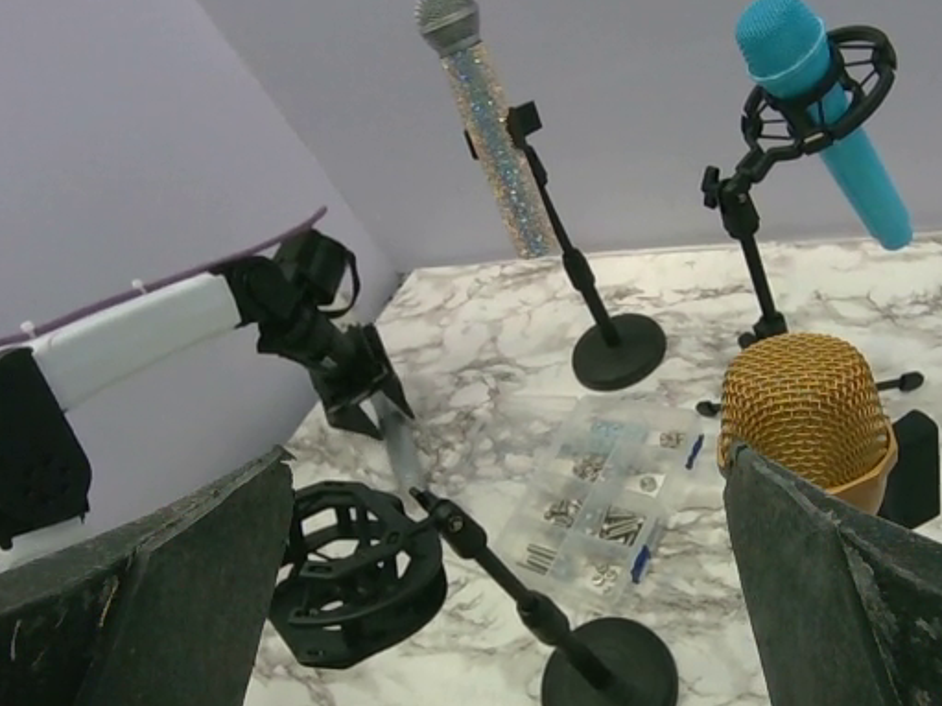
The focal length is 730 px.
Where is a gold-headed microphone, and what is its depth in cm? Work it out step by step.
Pixel: (802, 404)
Edges: (723, 389), (895, 437)
Apparent size = √((895 − 723)² + (437 − 389)²) = 179 px
True size ≈ 5.0 cm
Distance from the camera = focal length × true size ÷ apparent size = 730 × 5.0 ÷ 179 = 20.4 cm
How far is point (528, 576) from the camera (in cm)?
66.7
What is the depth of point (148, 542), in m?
0.10
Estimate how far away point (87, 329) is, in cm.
54.7
